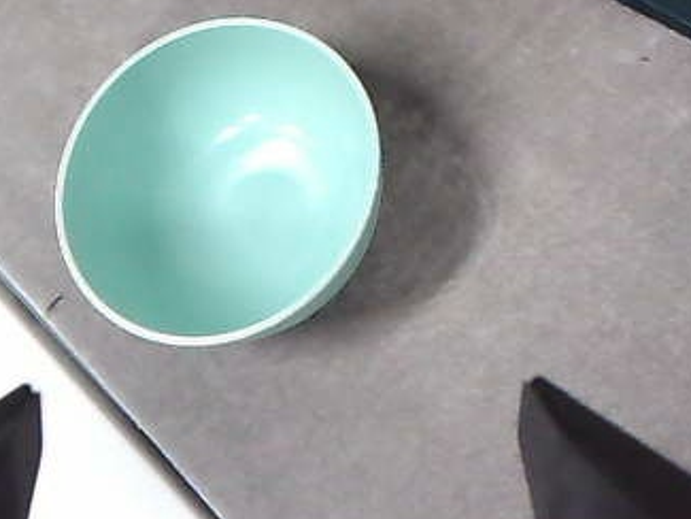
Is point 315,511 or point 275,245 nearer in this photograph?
point 315,511

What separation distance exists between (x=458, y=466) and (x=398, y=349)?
0.045m

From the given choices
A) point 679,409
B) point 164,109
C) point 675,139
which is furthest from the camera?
point 164,109

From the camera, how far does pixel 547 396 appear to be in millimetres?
118

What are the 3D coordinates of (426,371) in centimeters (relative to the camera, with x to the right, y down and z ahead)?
(2.8, 3.9, 34.8)

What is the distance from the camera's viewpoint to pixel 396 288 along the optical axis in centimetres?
35.9

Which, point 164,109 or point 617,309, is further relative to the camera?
point 164,109

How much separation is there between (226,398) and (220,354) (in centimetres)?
1.7

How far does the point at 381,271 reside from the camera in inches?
14.26

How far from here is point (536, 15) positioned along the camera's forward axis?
37.0 centimetres

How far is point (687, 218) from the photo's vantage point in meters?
0.336

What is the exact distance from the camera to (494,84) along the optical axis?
368 millimetres

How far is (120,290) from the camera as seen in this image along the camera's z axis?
33.5 cm

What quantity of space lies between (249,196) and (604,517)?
293mm

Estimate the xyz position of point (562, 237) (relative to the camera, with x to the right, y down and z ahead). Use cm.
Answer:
(7.6, -0.8, 34.6)

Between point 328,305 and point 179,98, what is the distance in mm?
99

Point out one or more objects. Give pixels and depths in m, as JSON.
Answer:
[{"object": "teal bowl", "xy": [220, 181], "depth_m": 0.384}]

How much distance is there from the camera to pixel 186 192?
382 mm
